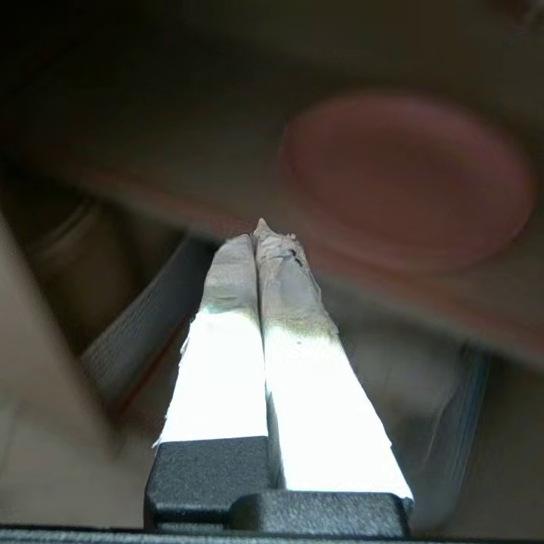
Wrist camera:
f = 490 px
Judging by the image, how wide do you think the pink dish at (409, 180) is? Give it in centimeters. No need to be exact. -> I'd estimate 20 centimeters.
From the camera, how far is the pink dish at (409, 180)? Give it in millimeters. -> Estimated at 429 millimeters.
